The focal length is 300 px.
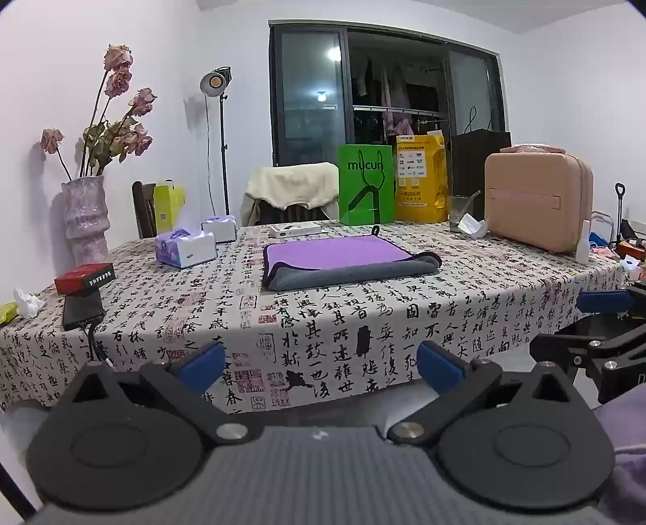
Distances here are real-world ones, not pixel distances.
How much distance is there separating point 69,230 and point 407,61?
4.07 metres

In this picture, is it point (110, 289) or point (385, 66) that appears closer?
point (110, 289)

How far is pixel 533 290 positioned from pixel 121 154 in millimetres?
920

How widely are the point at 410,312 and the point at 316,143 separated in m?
2.31

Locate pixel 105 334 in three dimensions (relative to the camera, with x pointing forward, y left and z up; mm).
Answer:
(315, 282, -85)

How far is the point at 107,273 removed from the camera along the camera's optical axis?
20.20 inches

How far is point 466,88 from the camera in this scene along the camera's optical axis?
237.7 cm

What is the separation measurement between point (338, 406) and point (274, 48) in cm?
264.0

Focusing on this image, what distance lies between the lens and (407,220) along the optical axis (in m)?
1.03

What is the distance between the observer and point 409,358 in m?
0.39

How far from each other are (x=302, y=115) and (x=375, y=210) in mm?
1732

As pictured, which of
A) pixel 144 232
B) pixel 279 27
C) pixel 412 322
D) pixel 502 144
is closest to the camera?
pixel 412 322

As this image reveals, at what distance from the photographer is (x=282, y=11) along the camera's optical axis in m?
1.83

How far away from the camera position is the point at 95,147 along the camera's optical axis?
53.8 centimetres

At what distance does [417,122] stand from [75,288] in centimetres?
362.5

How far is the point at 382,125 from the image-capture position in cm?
323.9

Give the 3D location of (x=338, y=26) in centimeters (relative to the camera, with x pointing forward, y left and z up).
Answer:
(198.8, -15.2, 209.5)

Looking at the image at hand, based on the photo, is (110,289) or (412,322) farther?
(110,289)

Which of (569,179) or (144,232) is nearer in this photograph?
(569,179)

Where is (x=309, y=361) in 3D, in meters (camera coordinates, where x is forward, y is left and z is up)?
(0.363, 0.015, -0.114)

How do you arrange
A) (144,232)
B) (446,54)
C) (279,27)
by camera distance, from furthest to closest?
(446,54) → (279,27) → (144,232)

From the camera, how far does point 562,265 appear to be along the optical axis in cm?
47.7

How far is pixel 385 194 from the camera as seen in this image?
97.7cm
